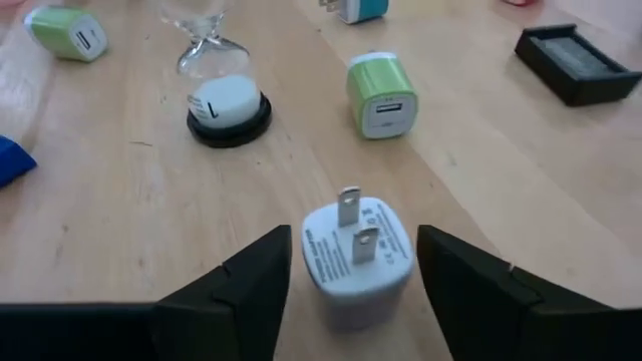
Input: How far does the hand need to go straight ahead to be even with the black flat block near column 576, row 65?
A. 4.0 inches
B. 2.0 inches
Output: A
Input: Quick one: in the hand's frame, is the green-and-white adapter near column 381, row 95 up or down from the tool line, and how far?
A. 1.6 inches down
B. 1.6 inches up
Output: B
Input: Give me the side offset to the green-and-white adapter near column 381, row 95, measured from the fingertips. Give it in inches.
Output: 0.6 inches to the right
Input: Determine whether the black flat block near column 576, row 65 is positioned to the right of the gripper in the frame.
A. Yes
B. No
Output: A
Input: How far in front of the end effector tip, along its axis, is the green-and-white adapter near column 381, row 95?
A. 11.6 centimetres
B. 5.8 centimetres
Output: B
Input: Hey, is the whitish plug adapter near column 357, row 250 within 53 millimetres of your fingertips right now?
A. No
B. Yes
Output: B
